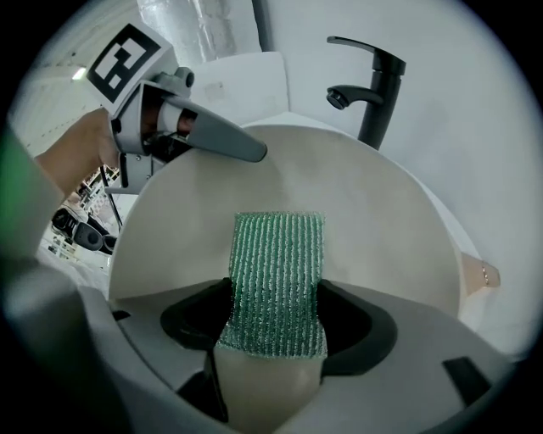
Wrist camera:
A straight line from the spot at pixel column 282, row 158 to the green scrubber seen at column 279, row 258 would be 13.1 cm long.
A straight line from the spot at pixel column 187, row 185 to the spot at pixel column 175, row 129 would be 6.0 cm long.
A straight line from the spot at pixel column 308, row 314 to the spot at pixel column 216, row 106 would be 52.9 cm long.
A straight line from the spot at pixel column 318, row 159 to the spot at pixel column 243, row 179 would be 10.7 cm long.
